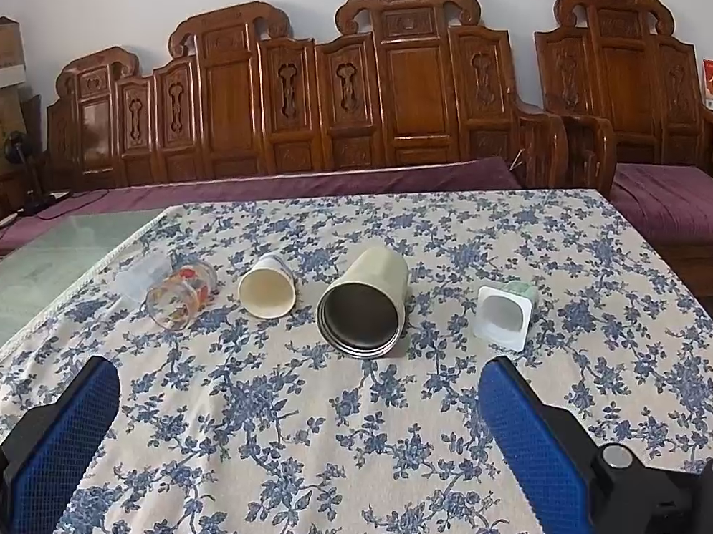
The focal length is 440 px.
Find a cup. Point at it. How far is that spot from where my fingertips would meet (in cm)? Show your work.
Where the fingertips would meet: pixel (302, 360), depth: about 12.9 cm
Cup: pixel (266, 291), depth: about 55.5 cm
Ahead = object depth - fingertip depth = 55.5 - 12.9 = 42.6 cm
Right of the fingertips: about -4.1 cm
Down from the fingertips: about 3.0 cm
Total distance = sqrt(ahead^2 + right^2 + down^2) = sqrt(42.6^2 + (-4.1)^2 + 3.0^2) = 42.9 cm
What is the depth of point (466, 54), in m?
1.352
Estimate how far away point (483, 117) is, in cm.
137.5
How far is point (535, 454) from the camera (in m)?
0.078
